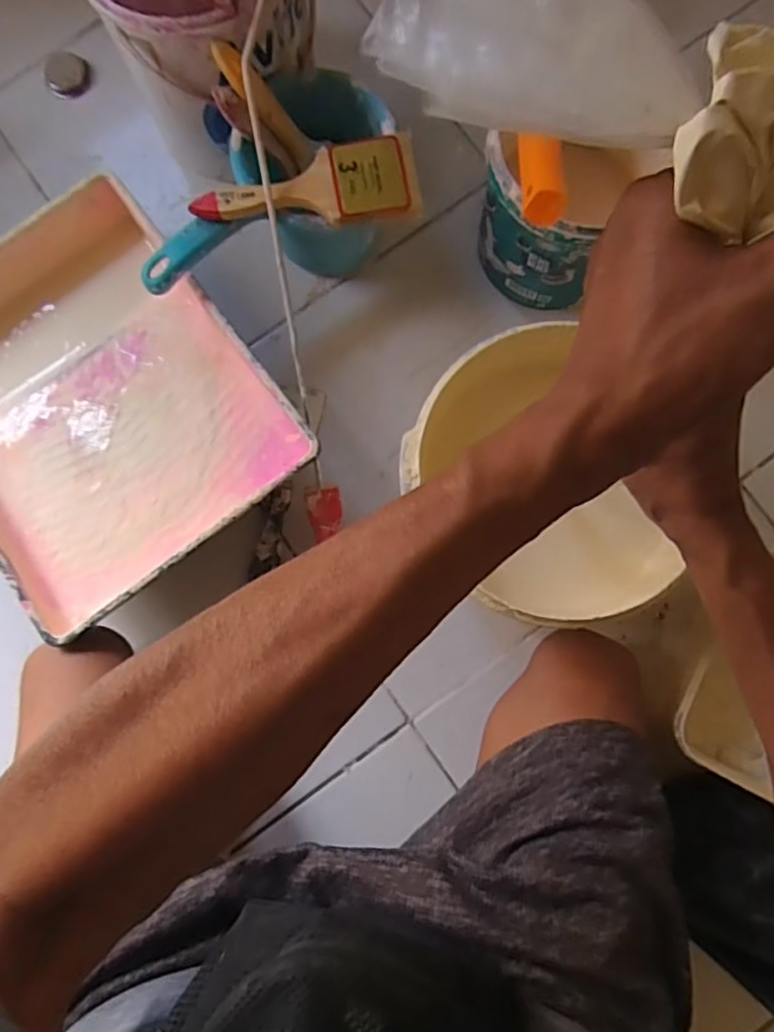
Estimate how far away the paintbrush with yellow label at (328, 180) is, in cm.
52.3
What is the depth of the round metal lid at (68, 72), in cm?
68.7
